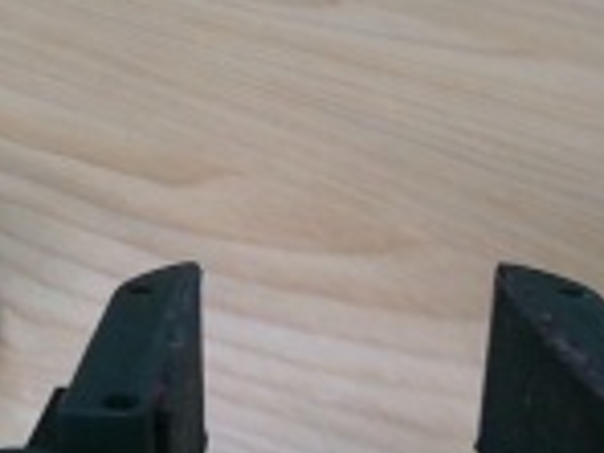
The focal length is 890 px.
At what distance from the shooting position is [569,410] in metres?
0.084

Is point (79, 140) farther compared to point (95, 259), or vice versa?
point (79, 140)

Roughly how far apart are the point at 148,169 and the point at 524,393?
0.495 ft

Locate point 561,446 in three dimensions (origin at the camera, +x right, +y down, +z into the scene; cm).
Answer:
(2.5, 2.1, 8.5)

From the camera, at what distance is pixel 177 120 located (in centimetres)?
24.4

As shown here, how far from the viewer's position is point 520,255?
0.689ft

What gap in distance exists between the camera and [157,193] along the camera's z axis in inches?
8.68

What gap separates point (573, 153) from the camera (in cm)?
24.1

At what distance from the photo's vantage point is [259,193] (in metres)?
0.222

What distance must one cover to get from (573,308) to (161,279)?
4.6 cm

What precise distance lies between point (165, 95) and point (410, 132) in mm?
69

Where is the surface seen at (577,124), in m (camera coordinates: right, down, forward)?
(0.076, -0.028, 0.251)

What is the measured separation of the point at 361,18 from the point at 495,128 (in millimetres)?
67

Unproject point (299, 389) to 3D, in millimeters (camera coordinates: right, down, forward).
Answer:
(0, 33, 176)

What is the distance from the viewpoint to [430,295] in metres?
0.199

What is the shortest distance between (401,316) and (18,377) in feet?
0.268

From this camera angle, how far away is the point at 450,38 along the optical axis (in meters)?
0.283

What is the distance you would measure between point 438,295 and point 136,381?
0.130 metres

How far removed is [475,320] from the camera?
194mm
